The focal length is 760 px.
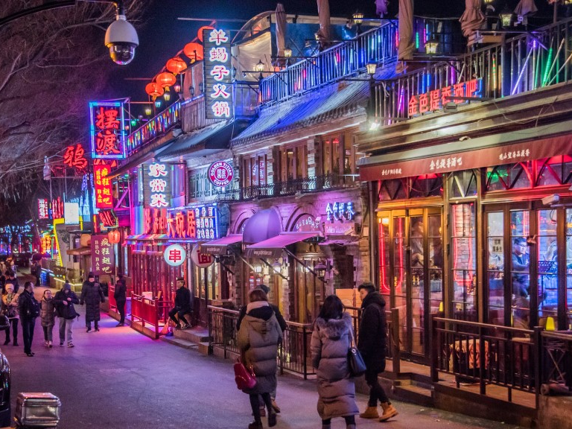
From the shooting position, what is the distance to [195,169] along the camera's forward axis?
28.5 metres

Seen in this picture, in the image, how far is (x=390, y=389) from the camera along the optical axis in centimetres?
1290

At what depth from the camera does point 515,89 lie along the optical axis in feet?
40.1

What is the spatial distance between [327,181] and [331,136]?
113cm

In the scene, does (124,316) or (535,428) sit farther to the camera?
(124,316)

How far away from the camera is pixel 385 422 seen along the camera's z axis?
10767 mm

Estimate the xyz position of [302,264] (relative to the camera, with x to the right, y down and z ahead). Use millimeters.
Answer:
(393, 1159, 17716)

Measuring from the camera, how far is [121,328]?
2815 centimetres

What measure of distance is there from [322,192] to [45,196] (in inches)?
1872

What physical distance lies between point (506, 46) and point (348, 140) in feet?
18.6

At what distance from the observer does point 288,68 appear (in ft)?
72.9

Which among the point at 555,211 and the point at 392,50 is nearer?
the point at 555,211

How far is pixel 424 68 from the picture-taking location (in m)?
14.6

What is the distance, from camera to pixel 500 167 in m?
12.8

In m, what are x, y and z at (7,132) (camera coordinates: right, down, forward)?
(-7.50, -2.21, 20.44)

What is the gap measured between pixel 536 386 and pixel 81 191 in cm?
4822

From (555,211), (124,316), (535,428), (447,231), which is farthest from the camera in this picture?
(124,316)

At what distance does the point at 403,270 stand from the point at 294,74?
851 cm

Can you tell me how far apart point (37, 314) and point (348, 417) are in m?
14.8

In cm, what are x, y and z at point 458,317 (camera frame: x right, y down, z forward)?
(315, 189, 1382)

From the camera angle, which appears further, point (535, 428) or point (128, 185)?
point (128, 185)

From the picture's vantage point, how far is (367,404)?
1207 centimetres

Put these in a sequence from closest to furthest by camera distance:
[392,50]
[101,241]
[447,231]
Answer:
[447,231]
[392,50]
[101,241]
